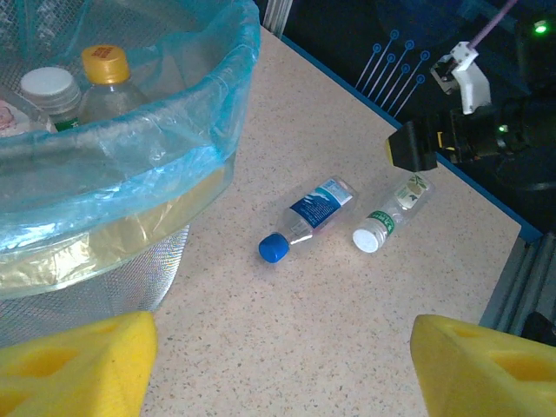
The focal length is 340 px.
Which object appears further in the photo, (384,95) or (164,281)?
(384,95)

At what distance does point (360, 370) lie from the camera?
371mm

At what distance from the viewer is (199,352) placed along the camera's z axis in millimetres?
337

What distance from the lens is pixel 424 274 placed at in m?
0.48

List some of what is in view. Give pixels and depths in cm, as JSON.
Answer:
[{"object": "bin", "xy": [187, 161], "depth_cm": 13.6}, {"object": "blue-capped bottle", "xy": [308, 215], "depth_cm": 40.9}, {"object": "table", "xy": [287, 321], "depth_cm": 38.1}]

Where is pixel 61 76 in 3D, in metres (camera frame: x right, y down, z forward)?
(-0.177, -0.108, 0.273)

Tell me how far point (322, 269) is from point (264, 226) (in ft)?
0.31

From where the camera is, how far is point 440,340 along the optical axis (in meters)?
0.08

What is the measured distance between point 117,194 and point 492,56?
2.142 feet

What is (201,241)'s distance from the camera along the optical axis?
1.351 feet

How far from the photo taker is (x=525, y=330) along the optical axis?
0.47 metres

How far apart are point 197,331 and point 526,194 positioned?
24.64 inches

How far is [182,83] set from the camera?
27.0cm

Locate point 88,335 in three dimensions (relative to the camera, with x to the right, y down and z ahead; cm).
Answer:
(-4.3, 2.9, 7.5)

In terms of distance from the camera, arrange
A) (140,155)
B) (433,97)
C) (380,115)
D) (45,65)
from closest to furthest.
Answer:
(140,155)
(45,65)
(433,97)
(380,115)

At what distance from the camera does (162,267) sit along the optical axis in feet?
0.85

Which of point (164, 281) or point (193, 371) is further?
point (193, 371)

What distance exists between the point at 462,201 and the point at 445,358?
2.001 feet
